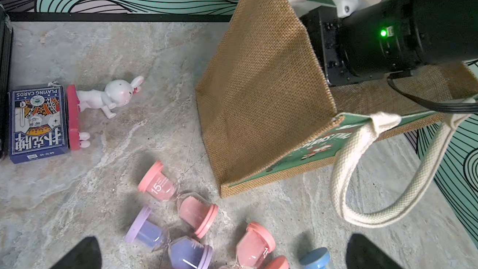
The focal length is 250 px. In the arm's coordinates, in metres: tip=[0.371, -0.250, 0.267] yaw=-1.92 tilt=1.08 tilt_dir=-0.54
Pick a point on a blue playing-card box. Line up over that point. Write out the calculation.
Blue playing-card box: pixel (38, 139)
Going straight down, the gripper lands at: (152, 265)
Gap right in the image ≈ -0.160 m
Gap up in the image ≈ 0.123 m
Image right, in the arm's axes = (cos(yaw), sin(yaw)) = (cos(-1.92), sin(-1.92)) = (-0.342, -0.940)
Image up, in the arm's axes = (-sin(yaw), cos(yaw)) = (0.940, -0.342)
Move = gap right * image right + gap up * image up = -0.160 * (-0.342, -0.940) + 0.123 * (0.940, -0.342) = (0.170, 0.108) m
New position = tip + move = (0.371, -0.250) + (0.170, 0.108) = (0.541, -0.142) m
Length of the move = sqrt(0.170^2 + 0.108^2) = 0.201 m
Lined up before the move (within 0.02 m)? 0.201 >= 0.02, so no
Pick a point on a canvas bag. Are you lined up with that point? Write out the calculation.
Canvas bag: pixel (277, 122)
Going straight down, the gripper lands at: (152, 265)
Gap right in the image ≈ 0.087 m
Gap up in the image ≈ 0.109 m
Image right, in the arm's axes = (cos(yaw), sin(yaw)) = (cos(-1.92), sin(-1.92)) = (-0.342, -0.940)
Image up, in the arm's axes = (-sin(yaw), cos(yaw)) = (0.940, -0.342)
Move = gap right * image right + gap up * image up = 0.087 * (-0.342, -0.940) + 0.109 * (0.940, -0.342) = (0.073, -0.119) m
New position = tip + move = (0.371, -0.250) + (0.073, -0.119) = (0.444, -0.369) m
Length of the move = sqrt(0.073^2 + (-0.119)^2) = 0.140 m
Lined up (within 0.02 m)? 0.140 >= 0.02, so no
